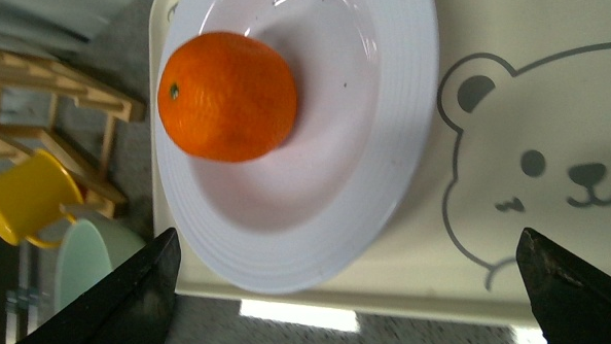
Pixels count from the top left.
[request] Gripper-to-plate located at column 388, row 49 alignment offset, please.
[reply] Translate 3cm right and 2cm up.
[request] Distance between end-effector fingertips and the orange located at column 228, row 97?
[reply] It's 11cm.
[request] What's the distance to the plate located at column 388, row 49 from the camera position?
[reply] Roughly 18cm.
